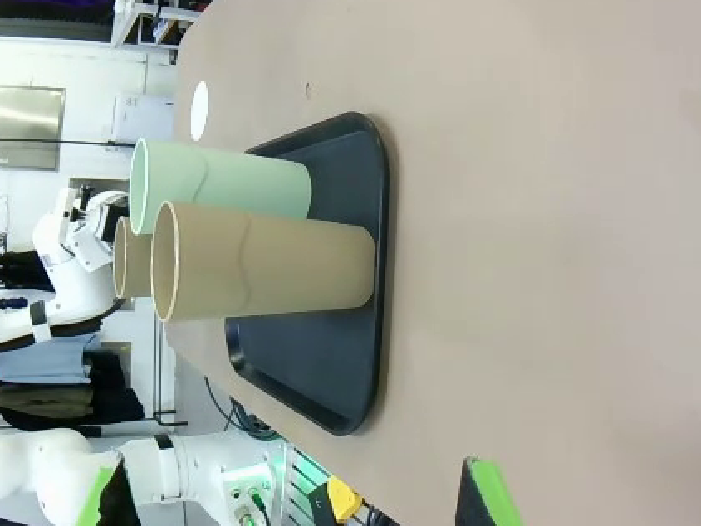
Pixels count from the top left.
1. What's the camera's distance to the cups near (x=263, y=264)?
about 40.4 centimetres
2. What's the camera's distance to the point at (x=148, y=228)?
about 49.2 centimetres
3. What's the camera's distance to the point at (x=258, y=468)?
about 93.4 centimetres
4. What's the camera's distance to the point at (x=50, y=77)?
about 379.0 centimetres
